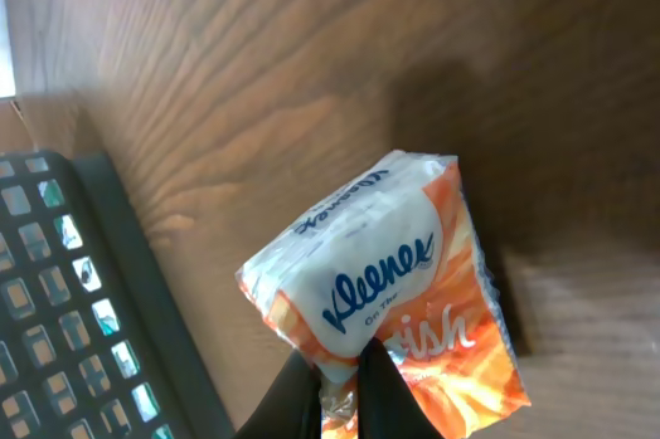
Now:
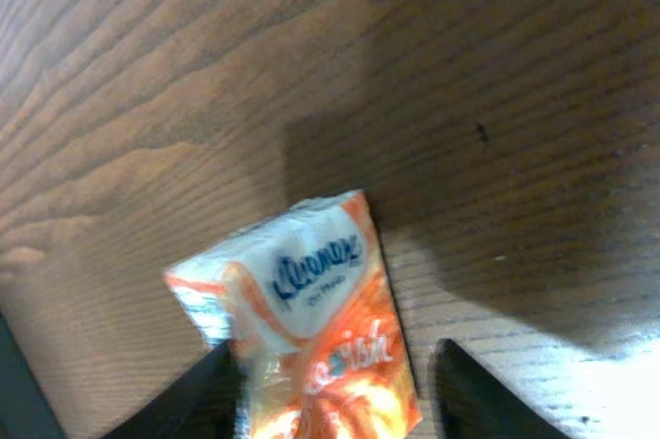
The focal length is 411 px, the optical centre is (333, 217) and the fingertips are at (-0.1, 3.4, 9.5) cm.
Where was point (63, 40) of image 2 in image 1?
[208, 5]
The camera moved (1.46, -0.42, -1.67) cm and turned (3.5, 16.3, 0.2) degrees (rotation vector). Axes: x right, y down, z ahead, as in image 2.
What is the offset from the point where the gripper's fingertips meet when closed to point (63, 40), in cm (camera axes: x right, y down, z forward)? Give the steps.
Same point in image 1: (208, 5)
Lens distortion: small
Corrected for the turn = (208, 5) rotated by (-3.5, -16.3, -0.2) degrees = (70, 10)
Parallax in y = 10 - 40 = -30 px
Pixels from centre = 10 - 217 = -207 px
Depth = (focal length * move down - pixels from centre * move ahead) / parallax = (411 * (-0.42) - (-207) * (-1.67)) / (-30) = (-172.62 - 345.69) / (-30) = -518.31 / (-30) = 17.3 cm
Right of the camera ≈ -11.5 cm
Down from the camera ≈ -7.6 cm
Offset = (right, down, depth) - fingertips = (-11.5, -7.6, 17.3) - (-0.1, 3.4, 9.5) = (-11.4, -11.0, 7.8) cm
Between the fingers? no
